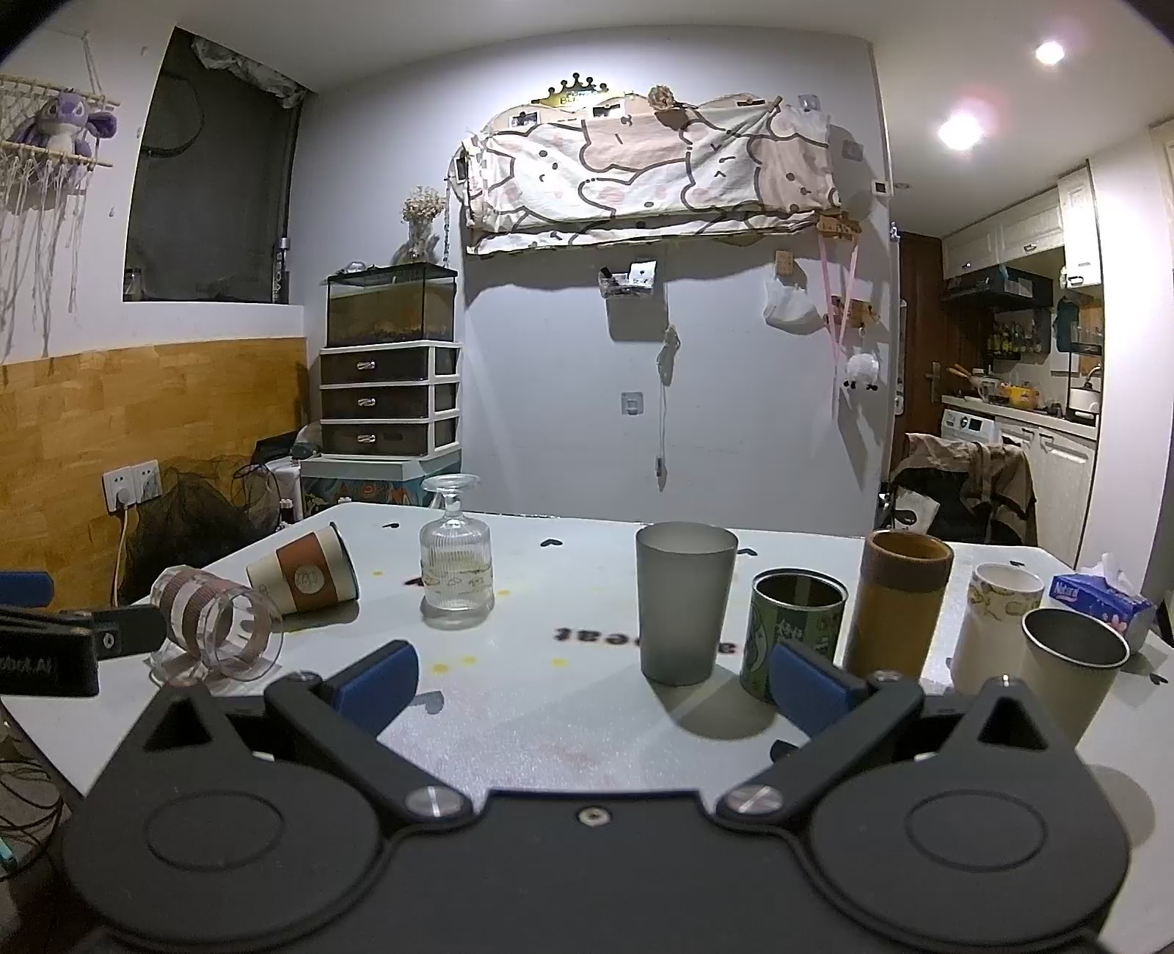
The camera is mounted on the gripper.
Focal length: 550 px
what's the camera-frame offset from the metal cup at (x=805, y=610) to the grey tumbler at (x=682, y=561) (left/right, up/down, forward/back)? 3.3 inches left, 1.3 inches up, 0.8 inches forward
Is the grey tumbler narrower than 1 inch or not? Reply YES or NO. NO
